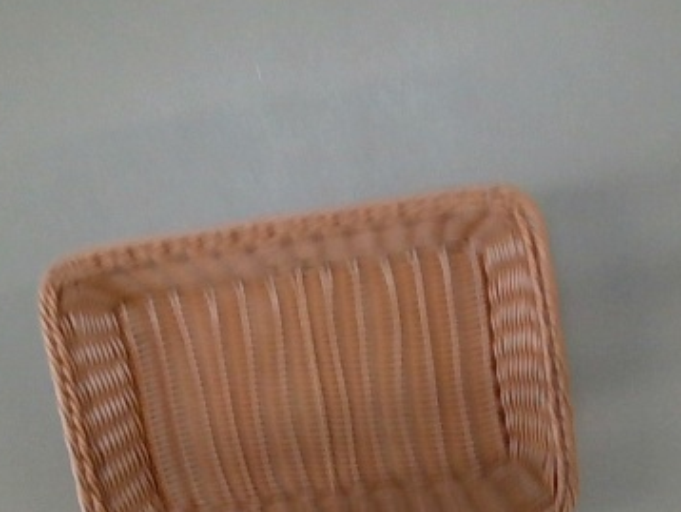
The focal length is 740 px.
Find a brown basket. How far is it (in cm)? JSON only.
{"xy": [312, 391], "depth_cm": 55.8}
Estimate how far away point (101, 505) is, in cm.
51.6
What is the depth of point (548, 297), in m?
0.479
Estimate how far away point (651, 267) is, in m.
0.546
